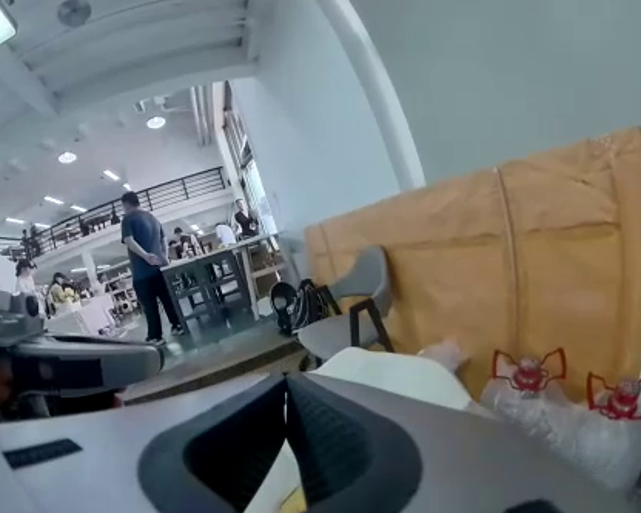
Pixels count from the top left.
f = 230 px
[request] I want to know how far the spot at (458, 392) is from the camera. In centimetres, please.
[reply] about 50.9 cm
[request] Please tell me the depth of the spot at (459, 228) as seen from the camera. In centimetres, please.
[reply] about 77.8 cm
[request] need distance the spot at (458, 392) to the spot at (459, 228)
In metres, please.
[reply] about 0.527 m
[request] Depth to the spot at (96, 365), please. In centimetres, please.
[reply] about 10.1 cm
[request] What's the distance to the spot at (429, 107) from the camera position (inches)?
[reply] about 35.4 in
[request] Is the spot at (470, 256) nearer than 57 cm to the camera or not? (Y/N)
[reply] N
